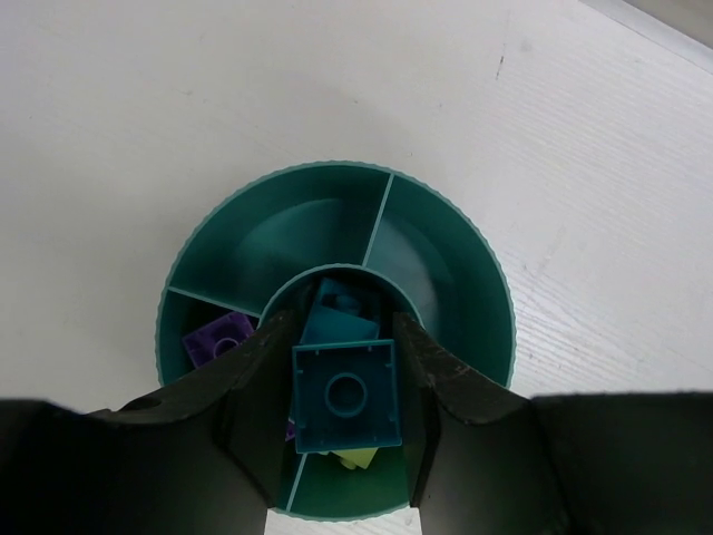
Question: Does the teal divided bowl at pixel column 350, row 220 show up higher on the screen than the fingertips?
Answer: Yes

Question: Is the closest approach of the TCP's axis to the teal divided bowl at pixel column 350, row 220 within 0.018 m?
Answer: No

